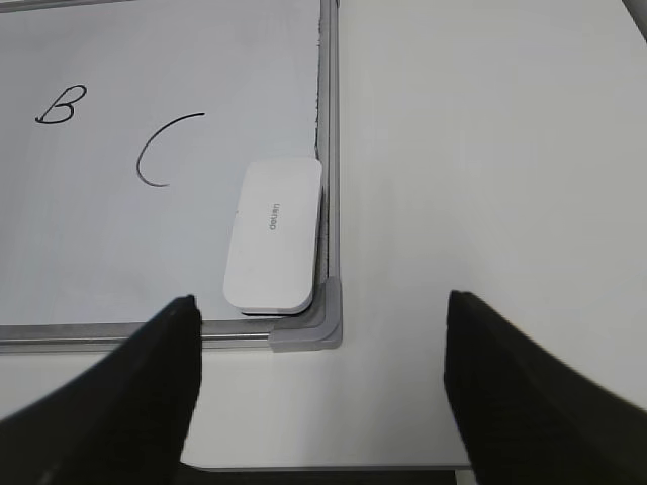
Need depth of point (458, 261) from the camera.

Depth: 37 cm.

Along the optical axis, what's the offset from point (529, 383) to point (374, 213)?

Point (374, 213) is farther by 32 cm.

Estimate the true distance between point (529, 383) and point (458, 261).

roughly 30 cm

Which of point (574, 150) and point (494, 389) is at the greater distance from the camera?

Point (574, 150) is further away.

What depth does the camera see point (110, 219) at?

Depth: 42 cm.

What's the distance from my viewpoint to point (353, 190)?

Somewhere near 42 cm.

